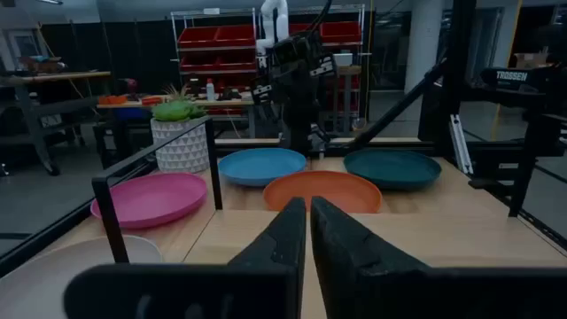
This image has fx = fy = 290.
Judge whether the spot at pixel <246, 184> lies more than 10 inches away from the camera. yes
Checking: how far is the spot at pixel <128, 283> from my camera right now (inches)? 1.4 inches
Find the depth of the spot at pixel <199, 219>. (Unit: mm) 462 millimetres
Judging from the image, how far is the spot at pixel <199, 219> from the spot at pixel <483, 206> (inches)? 18.8 inches
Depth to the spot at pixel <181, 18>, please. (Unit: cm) 354.4 centimetres
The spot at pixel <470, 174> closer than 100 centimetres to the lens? yes
